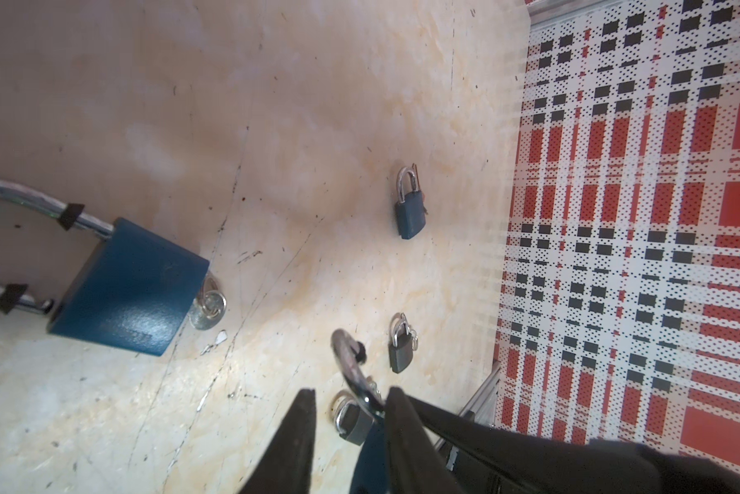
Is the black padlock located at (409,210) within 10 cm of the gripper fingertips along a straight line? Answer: no
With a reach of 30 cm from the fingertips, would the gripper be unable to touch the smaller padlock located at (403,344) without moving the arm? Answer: no
